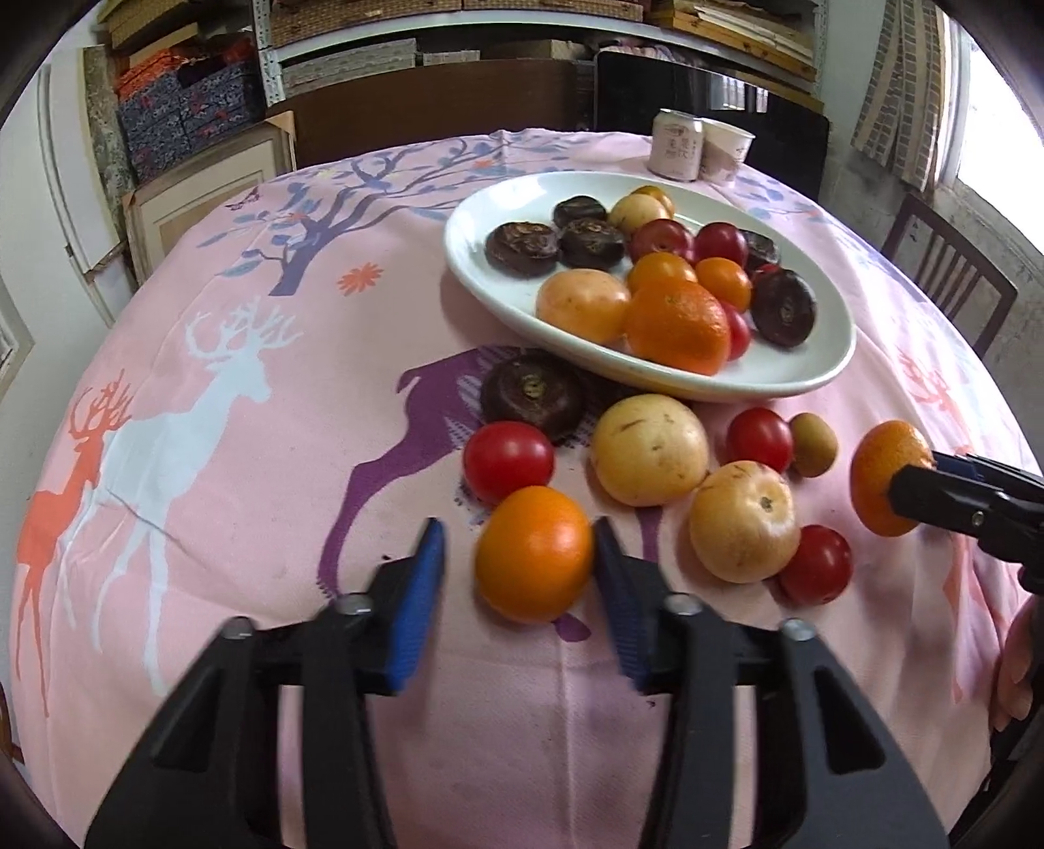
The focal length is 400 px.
(1) Which side of the photo, top or bottom, should a crop start from so that the orange at <534, 552> disappears before the paper cup?
1) top
2) bottom
Solution: 2
(2) If the paper cup is struck on the side facing toward the red tomato at <506, 455>, which way does it get knocked from the camera's view, right or left?
1) left
2) right
Solution: 2
(3) Going from the bottom of the image toward the top, which do you get to later: the orange at <534, 552> or the paper cup?
1) the paper cup
2) the orange
Solution: 1
(4) If one arm comes in from the left edge of the photo and another from the right, which arm is nearer to the paper cup, left or right?
1) right
2) left
Solution: 1
(5) Assuming identical actual sizes, which would cover more pixels: the orange at <534, 552> or the paper cup?
1) the orange
2) the paper cup
Solution: 1
(6) Making a collage where they overlap and the real depth order is kept, which of the orange at <534, 552> or the paper cup goes in front?
1) the orange
2) the paper cup
Solution: 1
